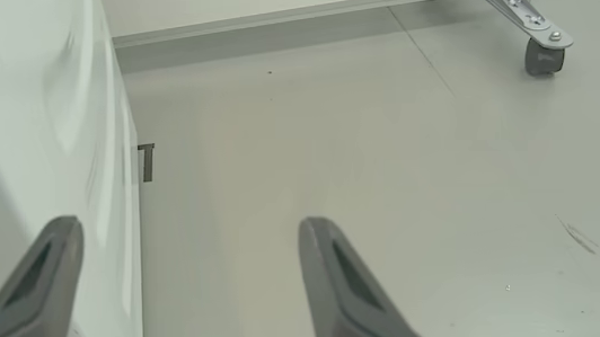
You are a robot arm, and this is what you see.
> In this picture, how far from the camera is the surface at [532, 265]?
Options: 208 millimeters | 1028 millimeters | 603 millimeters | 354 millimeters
603 millimeters
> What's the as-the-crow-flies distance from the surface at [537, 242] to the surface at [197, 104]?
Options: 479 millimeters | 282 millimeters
479 millimeters
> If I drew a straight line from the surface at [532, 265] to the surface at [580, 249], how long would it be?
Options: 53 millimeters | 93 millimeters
53 millimeters
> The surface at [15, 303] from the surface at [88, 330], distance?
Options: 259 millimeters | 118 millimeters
259 millimeters
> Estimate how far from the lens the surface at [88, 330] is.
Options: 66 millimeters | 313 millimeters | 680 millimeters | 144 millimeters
313 millimeters
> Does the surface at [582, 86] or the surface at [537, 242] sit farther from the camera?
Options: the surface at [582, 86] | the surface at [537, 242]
the surface at [582, 86]
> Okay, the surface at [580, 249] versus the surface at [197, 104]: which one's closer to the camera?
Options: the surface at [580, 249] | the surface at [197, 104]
the surface at [580, 249]
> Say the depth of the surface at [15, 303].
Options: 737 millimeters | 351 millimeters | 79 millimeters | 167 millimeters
79 millimeters
